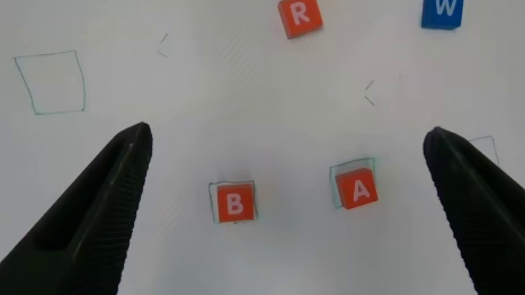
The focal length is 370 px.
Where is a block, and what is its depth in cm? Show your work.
Position in the image: (300, 11)
Opposite edges: (282, 21), (318, 9)
Apparent size = sqrt((318 - 282)^2 + (21 - 9)^2) = 38 px
Real size ≈ 3.2 cm
Distance = focal length * real size / apparent size = 370 * 3.2 / 38 = 31.2 cm
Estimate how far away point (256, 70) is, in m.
0.317
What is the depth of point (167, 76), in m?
0.310
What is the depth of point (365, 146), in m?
0.333
